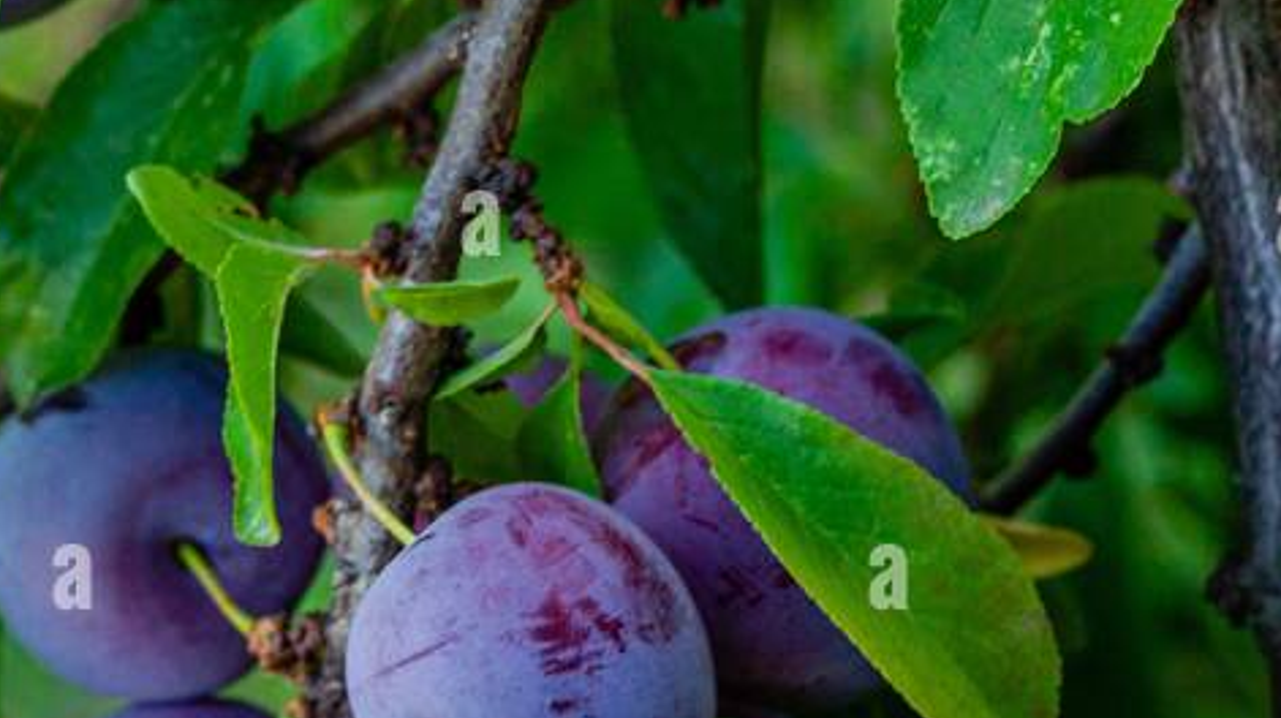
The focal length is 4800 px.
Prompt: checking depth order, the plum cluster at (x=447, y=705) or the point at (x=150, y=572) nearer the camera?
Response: The plum cluster at (x=447, y=705).

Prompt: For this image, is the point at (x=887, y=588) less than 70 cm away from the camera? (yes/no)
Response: Yes.

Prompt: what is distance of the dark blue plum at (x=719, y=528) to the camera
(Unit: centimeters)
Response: Approx. 40 cm.

